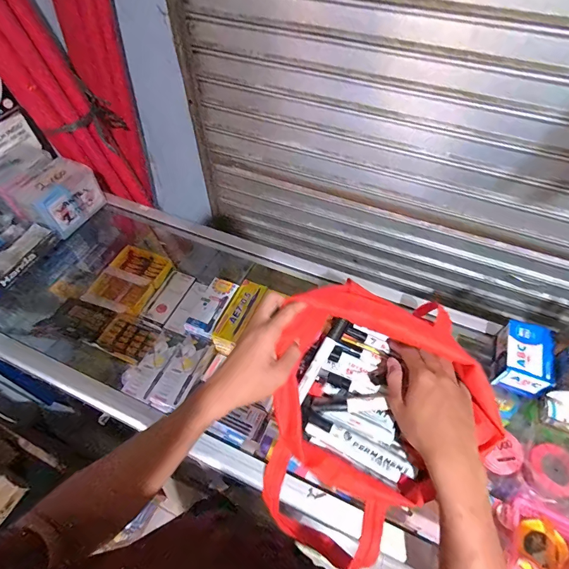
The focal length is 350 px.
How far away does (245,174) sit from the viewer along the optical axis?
1.03 meters

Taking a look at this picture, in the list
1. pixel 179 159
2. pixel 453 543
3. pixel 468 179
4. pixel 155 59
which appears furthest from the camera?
pixel 179 159

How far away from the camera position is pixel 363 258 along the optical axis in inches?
43.54

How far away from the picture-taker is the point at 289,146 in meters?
0.91

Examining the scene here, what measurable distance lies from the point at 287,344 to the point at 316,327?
5.6 cm

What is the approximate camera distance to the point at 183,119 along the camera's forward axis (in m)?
1.20

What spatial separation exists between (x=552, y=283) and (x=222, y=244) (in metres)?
0.83

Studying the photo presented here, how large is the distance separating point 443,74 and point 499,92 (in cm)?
10.4

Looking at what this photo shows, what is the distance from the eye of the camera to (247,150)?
95.9cm

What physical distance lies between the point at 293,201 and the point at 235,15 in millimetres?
492

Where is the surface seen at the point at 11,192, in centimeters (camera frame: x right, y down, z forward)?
(-49.6, -16.7, 63.9)

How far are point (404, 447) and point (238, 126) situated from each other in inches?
32.35

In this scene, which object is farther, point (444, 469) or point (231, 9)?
point (231, 9)

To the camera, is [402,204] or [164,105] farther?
[164,105]

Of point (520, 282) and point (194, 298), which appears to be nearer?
point (194, 298)

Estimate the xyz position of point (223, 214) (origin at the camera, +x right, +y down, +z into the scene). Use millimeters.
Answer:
(-205, -237, 1178)

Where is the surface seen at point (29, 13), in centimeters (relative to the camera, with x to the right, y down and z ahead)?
(-55.4, -58.8, 76.2)

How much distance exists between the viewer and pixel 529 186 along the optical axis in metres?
0.73

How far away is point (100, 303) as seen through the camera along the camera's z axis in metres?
0.80

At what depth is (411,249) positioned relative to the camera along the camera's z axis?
3.238 feet

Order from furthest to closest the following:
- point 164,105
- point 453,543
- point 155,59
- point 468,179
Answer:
point 164,105 > point 155,59 > point 468,179 > point 453,543

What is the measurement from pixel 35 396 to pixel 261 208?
0.87 metres

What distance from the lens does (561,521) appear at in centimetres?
58.1
